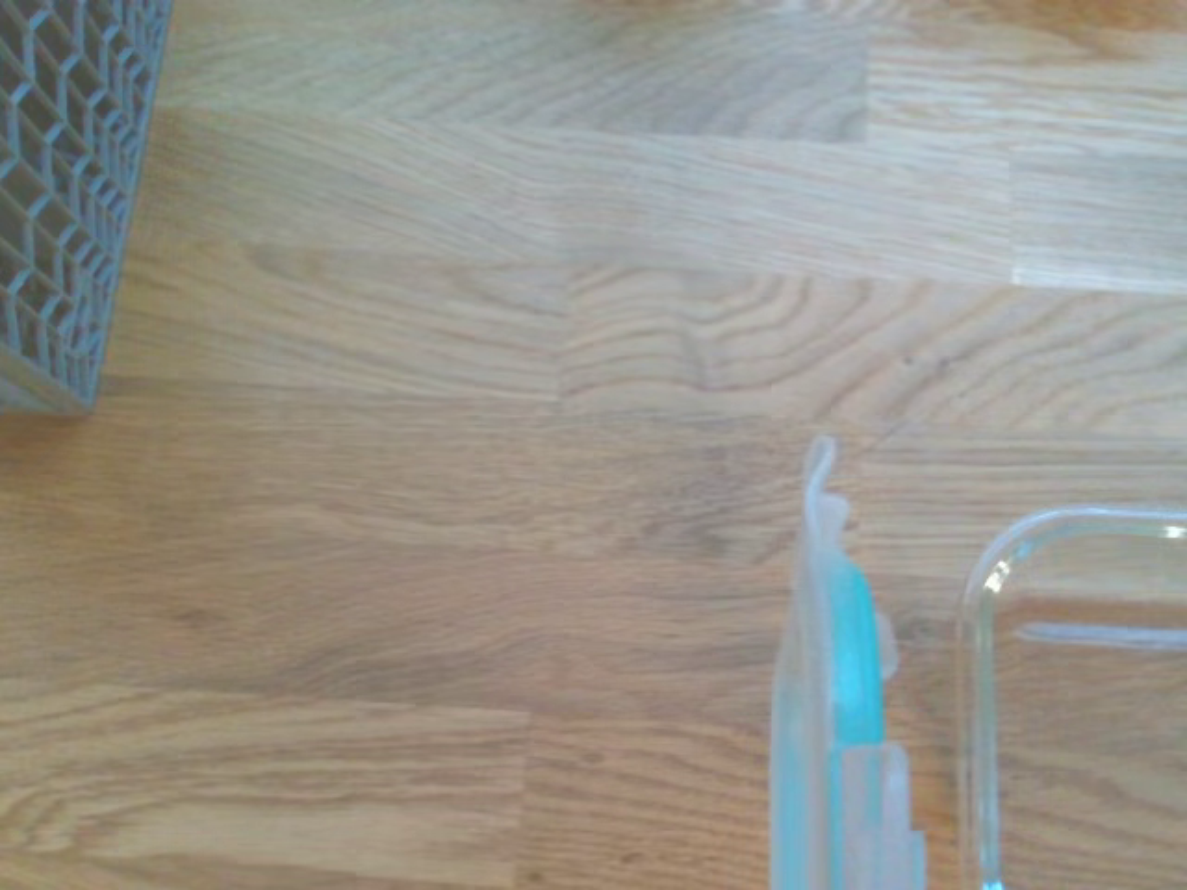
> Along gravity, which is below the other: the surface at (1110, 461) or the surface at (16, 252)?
the surface at (1110, 461)
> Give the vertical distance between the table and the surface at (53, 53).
about 6.5 centimeters
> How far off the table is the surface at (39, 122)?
about 6.4 centimeters
